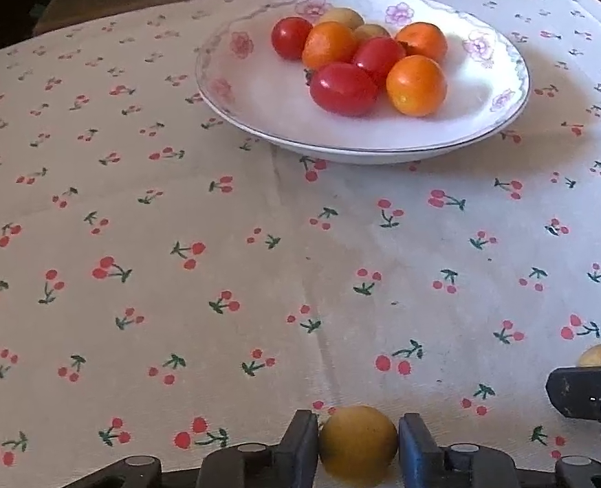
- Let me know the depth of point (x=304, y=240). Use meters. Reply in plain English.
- From the viewpoint of this photo, point (x=304, y=240) is 0.231 m away.
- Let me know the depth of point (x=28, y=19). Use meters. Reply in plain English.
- From the viewpoint of this photo, point (x=28, y=19) is 0.602 m away.
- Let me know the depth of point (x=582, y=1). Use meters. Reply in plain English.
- From the viewpoint of this photo, point (x=582, y=1) is 0.403 m away.
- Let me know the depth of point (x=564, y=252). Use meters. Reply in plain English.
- From the viewpoint of this photo, point (x=564, y=252) is 0.222 m away.
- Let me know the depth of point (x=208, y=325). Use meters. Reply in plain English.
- From the viewpoint of this photo, point (x=208, y=325) is 0.205 m away.
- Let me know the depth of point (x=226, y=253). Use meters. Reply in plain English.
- From the viewpoint of this photo, point (x=226, y=253) is 0.227 m away.
